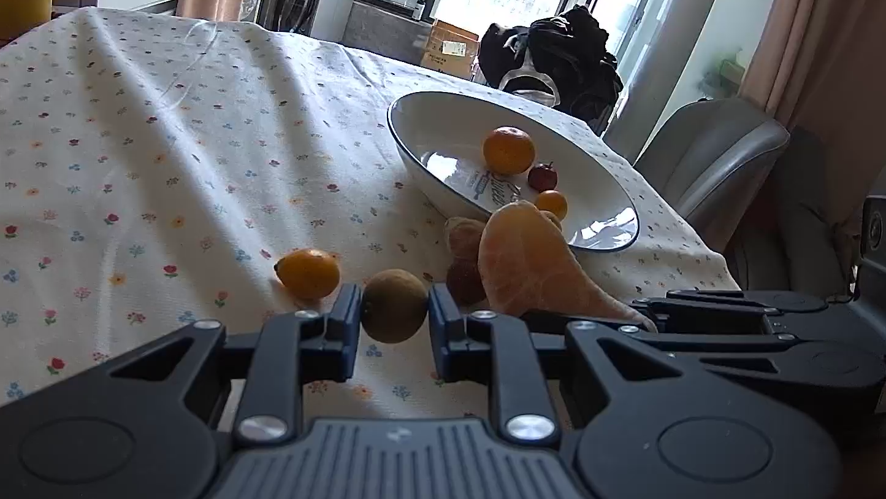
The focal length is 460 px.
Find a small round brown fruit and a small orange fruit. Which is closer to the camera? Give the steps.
Small round brown fruit: pixel (396, 298), depth ≈ 14.9 cm
Small orange fruit: pixel (509, 149), depth ≈ 35.8 cm
Comparison: 14.9 < 35.8
Closer to the camera: small round brown fruit
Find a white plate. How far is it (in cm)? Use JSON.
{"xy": [437, 129], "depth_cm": 37.6}
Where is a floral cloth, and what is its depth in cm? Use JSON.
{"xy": [117, 182], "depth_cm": 22.1}
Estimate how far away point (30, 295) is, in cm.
14.6
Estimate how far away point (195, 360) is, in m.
0.08
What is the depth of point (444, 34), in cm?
251.6
